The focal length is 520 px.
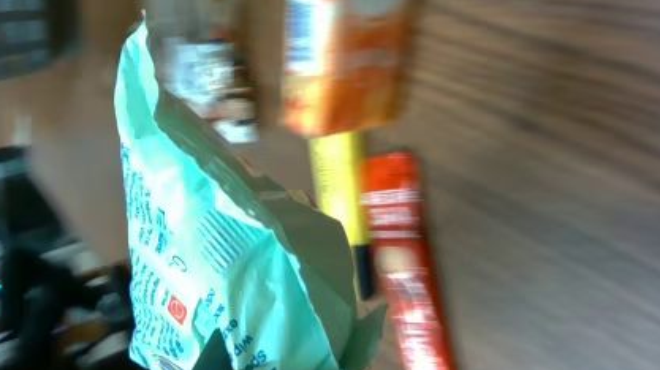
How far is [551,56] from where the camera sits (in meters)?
0.192

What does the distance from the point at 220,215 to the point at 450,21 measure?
6.39 inches

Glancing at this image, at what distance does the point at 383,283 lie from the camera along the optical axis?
0.924 ft

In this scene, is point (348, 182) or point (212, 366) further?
point (348, 182)

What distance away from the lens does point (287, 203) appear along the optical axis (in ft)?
0.327

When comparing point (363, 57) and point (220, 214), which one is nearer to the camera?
point (220, 214)

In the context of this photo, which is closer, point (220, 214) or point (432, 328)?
point (220, 214)

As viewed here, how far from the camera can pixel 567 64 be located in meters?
0.188

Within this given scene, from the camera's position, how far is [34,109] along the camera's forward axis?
29.81 inches

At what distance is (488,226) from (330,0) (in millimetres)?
116

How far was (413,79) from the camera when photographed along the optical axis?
0.237 m

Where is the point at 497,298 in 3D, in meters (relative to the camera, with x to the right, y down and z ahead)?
(0.072, 0.049, 0.233)

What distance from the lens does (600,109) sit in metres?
0.185

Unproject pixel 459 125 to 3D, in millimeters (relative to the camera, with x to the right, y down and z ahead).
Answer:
(55, -26, 226)

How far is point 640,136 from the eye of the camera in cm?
17.8

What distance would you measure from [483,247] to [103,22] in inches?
16.72

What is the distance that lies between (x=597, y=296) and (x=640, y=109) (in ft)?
0.233
